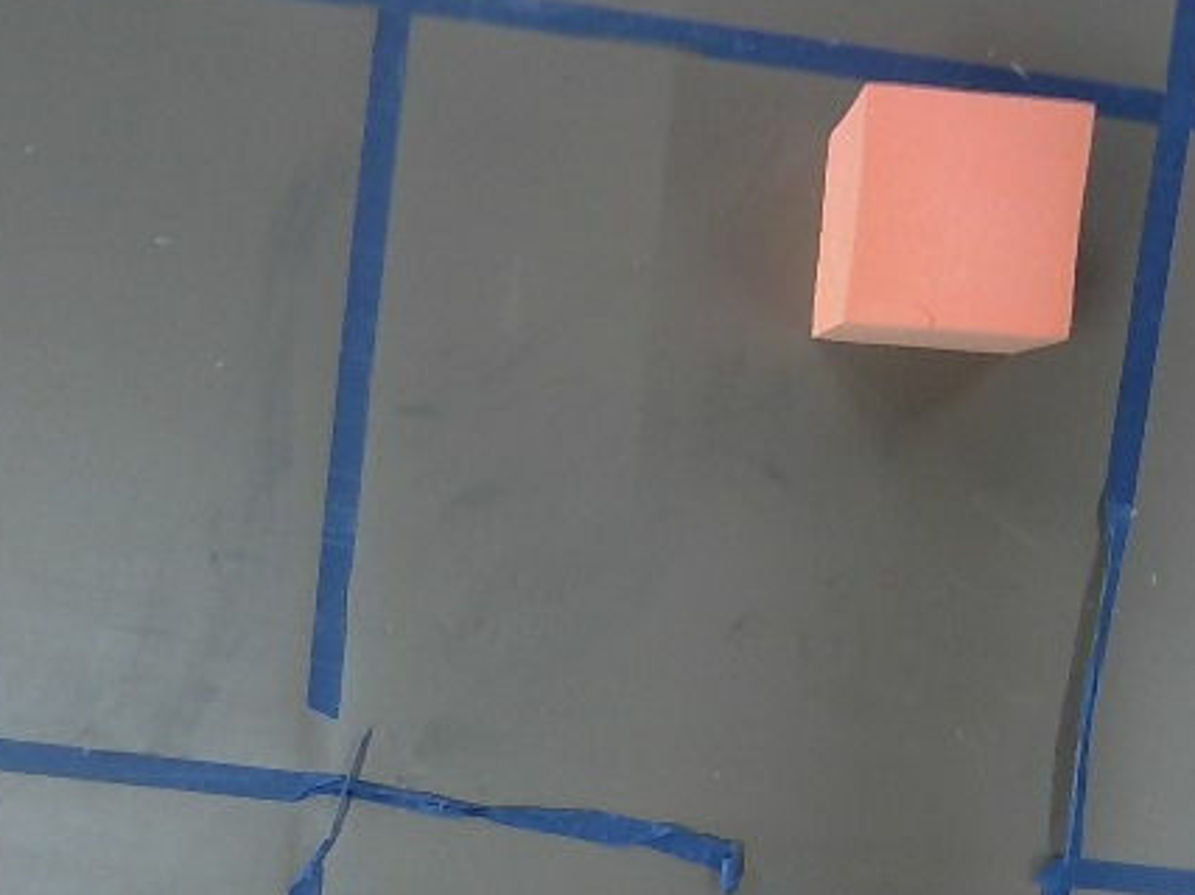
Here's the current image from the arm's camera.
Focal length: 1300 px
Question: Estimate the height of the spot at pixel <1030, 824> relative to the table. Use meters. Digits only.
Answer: 0.000

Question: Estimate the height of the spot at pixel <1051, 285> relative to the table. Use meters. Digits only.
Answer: 0.058

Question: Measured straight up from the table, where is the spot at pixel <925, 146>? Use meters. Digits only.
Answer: 0.057

